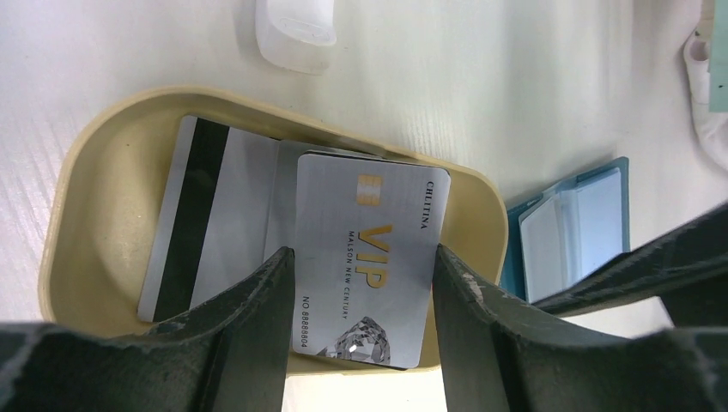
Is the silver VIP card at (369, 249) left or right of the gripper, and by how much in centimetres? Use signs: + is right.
+0.2
